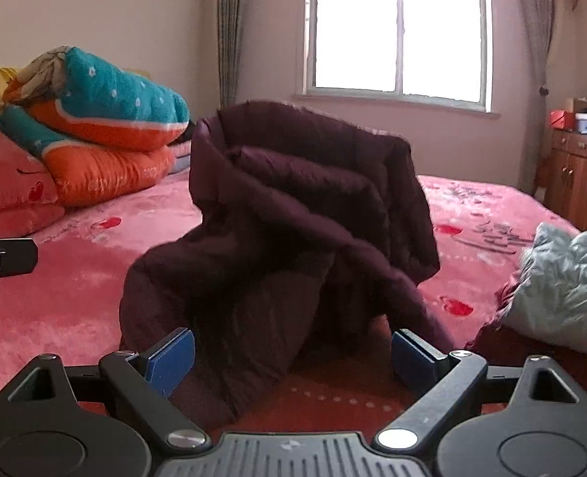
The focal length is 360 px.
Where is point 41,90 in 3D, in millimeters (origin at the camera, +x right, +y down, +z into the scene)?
(-689, -420, 744)

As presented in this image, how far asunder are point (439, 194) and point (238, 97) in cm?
181.9

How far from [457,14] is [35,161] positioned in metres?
2.56

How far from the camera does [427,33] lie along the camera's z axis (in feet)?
6.80

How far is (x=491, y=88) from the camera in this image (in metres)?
2.00

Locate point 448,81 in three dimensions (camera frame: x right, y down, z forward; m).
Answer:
(1.039, -1.100, 2.141)

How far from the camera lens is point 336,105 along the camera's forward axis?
2301 millimetres

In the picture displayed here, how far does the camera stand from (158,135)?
42.93 inches

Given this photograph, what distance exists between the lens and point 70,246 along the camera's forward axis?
66.5 cm

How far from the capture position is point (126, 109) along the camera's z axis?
2.932ft

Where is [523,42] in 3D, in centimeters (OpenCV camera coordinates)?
(153.3, -139.5, 182.4)

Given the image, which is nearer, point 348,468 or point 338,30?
point 348,468

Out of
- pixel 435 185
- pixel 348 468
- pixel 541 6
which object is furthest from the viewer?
pixel 541 6

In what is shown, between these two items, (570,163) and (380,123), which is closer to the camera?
(570,163)

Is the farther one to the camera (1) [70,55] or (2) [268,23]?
(2) [268,23]

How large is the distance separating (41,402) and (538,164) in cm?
265.4

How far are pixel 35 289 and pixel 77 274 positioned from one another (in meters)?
0.08

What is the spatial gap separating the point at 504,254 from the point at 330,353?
440 millimetres

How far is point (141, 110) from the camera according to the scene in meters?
0.95

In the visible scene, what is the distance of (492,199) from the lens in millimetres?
1014

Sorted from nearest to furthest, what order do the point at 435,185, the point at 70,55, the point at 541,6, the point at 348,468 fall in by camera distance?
the point at 348,468 → the point at 70,55 → the point at 435,185 → the point at 541,6

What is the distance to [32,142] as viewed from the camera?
0.73 meters

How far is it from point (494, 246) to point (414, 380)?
1.991 feet
